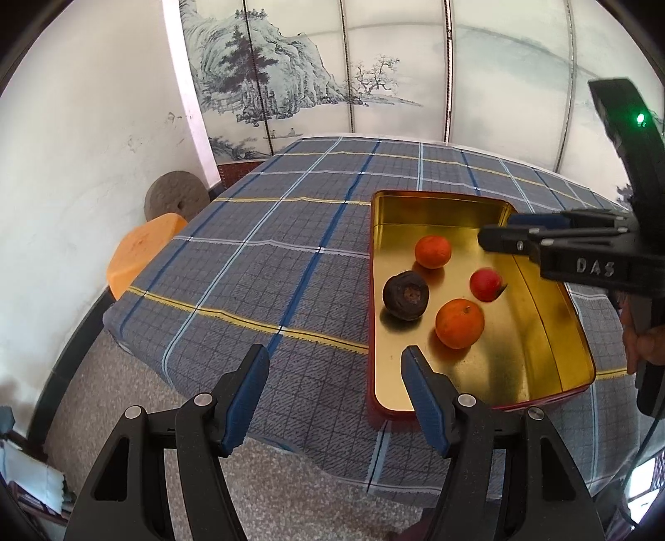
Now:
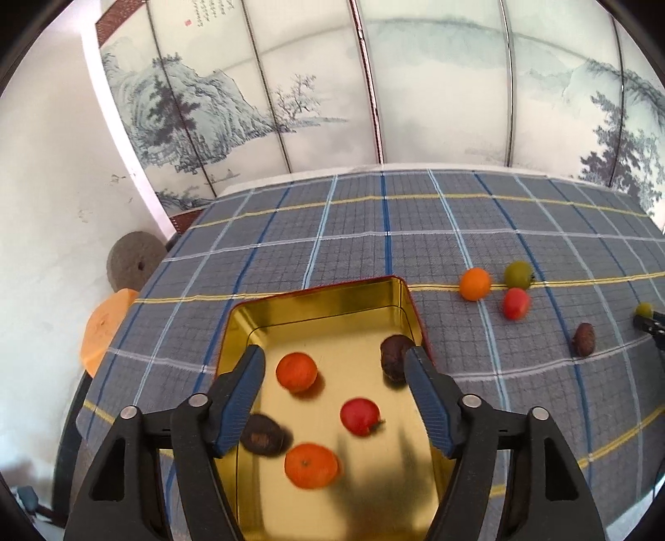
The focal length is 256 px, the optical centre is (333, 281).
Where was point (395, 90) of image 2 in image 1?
[470, 90]
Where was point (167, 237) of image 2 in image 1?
[210, 185]
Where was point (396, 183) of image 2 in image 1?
[474, 160]
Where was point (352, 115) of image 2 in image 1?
[427, 102]
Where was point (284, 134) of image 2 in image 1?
[355, 106]
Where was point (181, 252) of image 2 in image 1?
[270, 169]
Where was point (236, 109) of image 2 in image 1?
[313, 73]
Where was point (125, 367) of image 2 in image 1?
[201, 251]
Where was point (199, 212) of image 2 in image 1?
[250, 164]
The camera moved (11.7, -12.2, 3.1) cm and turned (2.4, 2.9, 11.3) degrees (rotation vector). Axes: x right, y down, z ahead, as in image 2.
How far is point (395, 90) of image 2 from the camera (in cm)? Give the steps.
Same point in image 1: (470, 90)
Lens distortion: too large to triangulate
Estimated depth ~ 65.7 cm
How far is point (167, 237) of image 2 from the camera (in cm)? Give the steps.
Same point in image 1: (210, 185)
Lens distortion: too large to triangulate
Estimated depth ~ 157.7 cm
